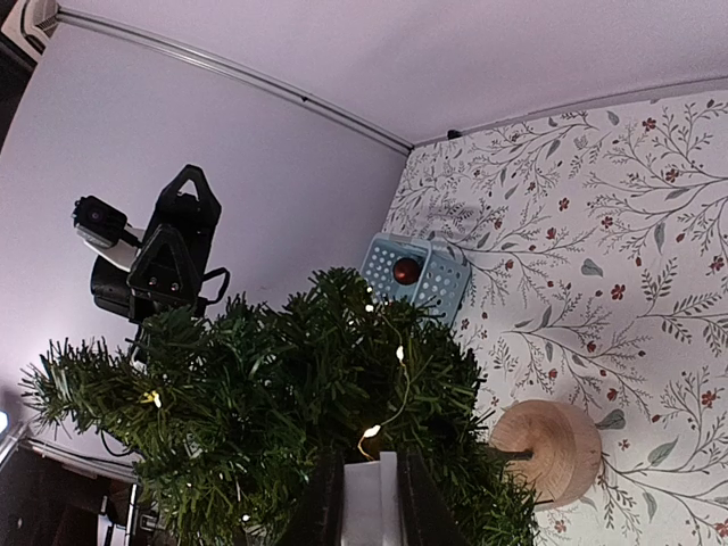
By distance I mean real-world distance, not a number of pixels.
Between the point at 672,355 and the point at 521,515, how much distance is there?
9.03 inches

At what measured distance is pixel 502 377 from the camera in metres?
0.433

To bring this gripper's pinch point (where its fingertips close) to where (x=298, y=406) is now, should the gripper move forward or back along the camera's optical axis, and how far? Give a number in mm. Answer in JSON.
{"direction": "forward", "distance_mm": 56}

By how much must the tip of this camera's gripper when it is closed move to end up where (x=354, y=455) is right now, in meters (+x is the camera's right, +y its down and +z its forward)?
(-0.006, 0.024, 0.055)

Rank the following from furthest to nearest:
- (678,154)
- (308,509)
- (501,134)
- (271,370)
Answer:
(501,134) → (678,154) → (271,370) → (308,509)

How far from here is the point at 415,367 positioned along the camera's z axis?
166 mm

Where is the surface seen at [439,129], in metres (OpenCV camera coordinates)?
(0.155, -0.300, 0.772)

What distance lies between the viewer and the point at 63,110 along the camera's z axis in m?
0.634

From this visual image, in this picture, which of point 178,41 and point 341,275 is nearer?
point 341,275

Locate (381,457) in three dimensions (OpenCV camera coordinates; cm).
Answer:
(0.4, 4.6, 8.9)

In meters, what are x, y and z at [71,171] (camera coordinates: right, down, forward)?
(-0.654, -0.222, 0.668)

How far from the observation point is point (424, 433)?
6.38 inches

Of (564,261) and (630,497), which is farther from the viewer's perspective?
(564,261)

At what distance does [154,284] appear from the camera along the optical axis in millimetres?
300

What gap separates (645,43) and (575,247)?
24.8 cm

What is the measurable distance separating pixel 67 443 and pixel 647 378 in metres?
1.173

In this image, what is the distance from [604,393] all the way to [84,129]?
1018 millimetres

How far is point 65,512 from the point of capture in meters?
2.276

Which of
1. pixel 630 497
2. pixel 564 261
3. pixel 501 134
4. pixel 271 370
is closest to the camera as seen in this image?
pixel 271 370

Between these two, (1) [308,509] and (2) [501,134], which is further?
(2) [501,134]

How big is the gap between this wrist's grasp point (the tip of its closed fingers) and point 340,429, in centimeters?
6.0

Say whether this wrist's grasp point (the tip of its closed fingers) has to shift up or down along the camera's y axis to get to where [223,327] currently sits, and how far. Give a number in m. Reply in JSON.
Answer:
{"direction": "up", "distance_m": 0.026}

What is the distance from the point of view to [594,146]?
0.400 metres

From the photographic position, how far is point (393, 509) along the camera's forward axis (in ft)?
0.229

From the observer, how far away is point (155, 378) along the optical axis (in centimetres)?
16.4

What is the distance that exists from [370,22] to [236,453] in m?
0.545

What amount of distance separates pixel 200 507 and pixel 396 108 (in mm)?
772
